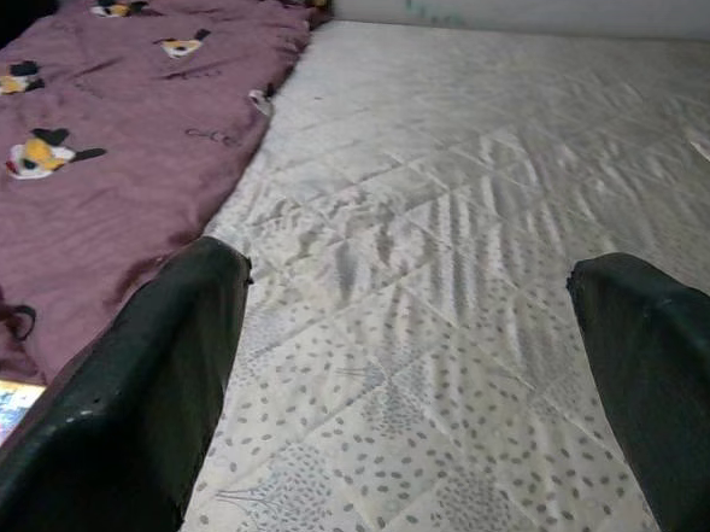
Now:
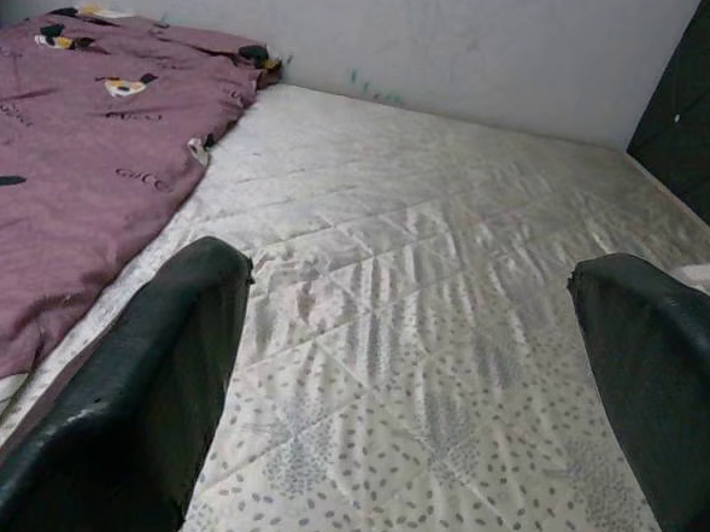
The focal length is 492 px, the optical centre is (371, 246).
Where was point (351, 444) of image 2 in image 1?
[445, 384]
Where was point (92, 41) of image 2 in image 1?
[144, 4]
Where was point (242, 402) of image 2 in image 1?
[334, 348]
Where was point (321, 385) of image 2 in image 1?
[409, 327]
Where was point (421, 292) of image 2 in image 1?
[503, 224]
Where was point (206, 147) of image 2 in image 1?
[268, 97]
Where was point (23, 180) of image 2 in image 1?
[104, 151]
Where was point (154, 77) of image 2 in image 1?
[208, 32]
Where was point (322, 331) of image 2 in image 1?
[404, 272]
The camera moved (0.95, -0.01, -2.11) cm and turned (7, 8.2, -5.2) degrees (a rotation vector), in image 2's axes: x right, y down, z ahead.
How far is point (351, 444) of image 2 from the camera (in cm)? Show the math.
In image 1: (445, 384)
Lens distortion: small
Without the rotation = (445, 384) rotated by (-7, -8.2, 5.2) degrees = (360, 453)
Parallax in x = 360 - 351 = 9 px, too small to triangulate
Depth ≈ 47.1 cm
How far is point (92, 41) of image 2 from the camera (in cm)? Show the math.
In image 1: (144, 4)
Lens distortion: small
Without the rotation = (144, 4) rotated by (-7, -8.2, 5.2) degrees = (89, 37)
Parallax in y = 37 - 41 = -4 px, too small to triangulate
Depth ≈ 117.4 cm
